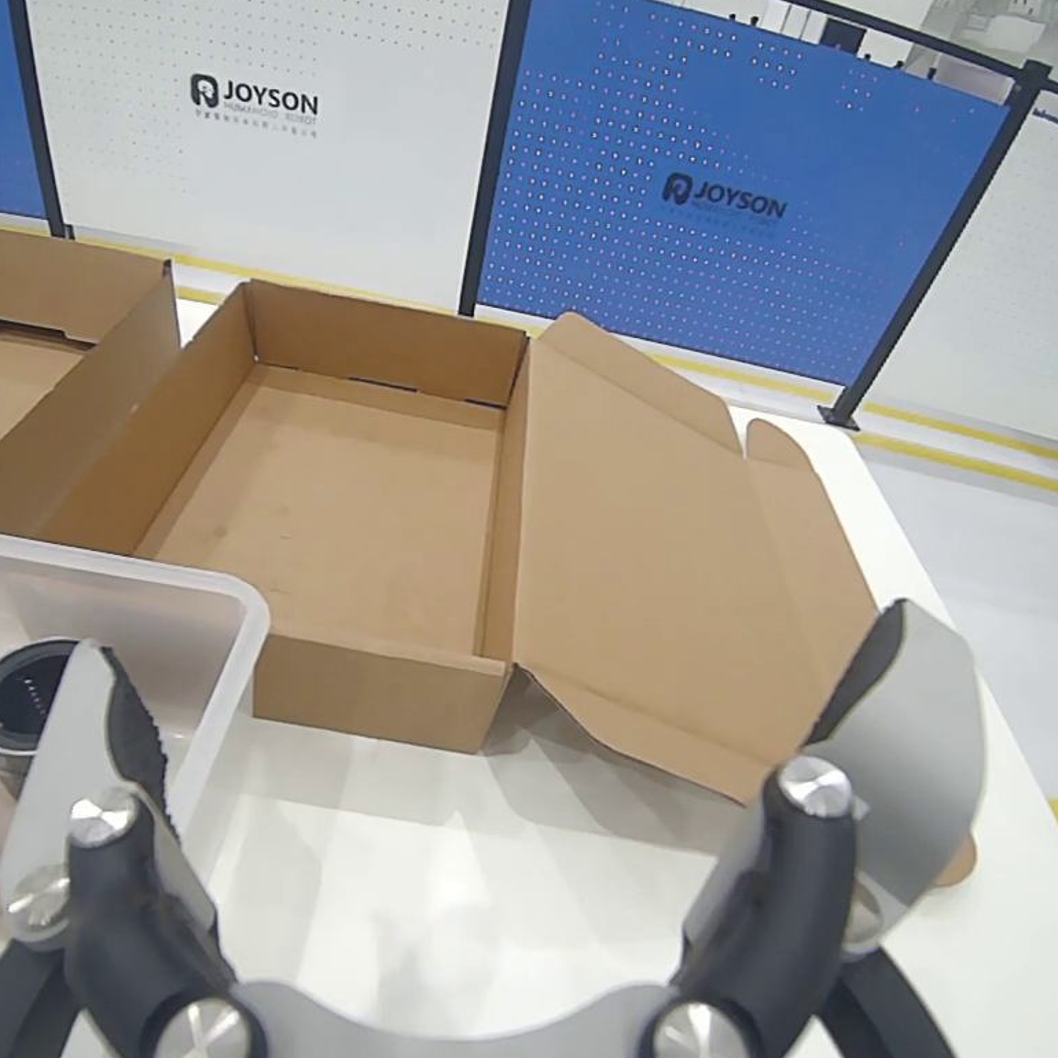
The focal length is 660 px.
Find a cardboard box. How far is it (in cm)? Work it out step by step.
Pixel: (445, 504)
Edge pixels: (0, 445), (869, 593)
Size in the image = √((869 − 0)² + (593 − 445)²) = 882 px
Physical size ≈ 52.9 cm
Depth = focal length × physical size / size in the image = 660 × 52.9 / 882 = 39.6 cm
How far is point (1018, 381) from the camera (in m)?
2.267
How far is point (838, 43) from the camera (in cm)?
176.1
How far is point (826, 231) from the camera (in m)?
2.032
